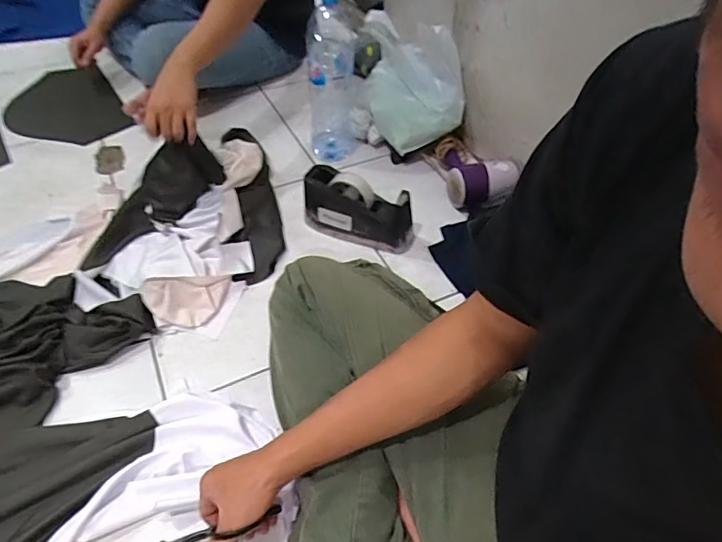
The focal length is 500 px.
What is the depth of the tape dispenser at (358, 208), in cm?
87.2
